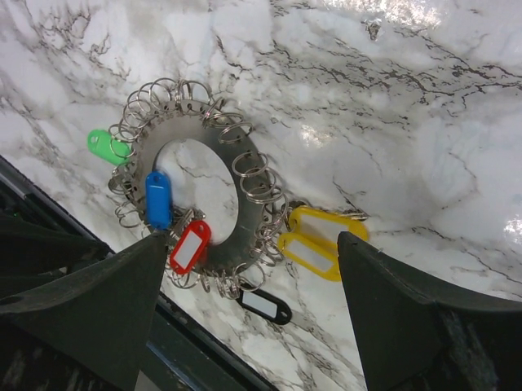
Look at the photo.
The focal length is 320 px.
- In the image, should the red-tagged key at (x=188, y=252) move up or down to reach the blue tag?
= up
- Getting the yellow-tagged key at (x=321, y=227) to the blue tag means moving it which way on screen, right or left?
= left
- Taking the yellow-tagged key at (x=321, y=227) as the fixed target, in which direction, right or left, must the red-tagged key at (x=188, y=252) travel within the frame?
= right
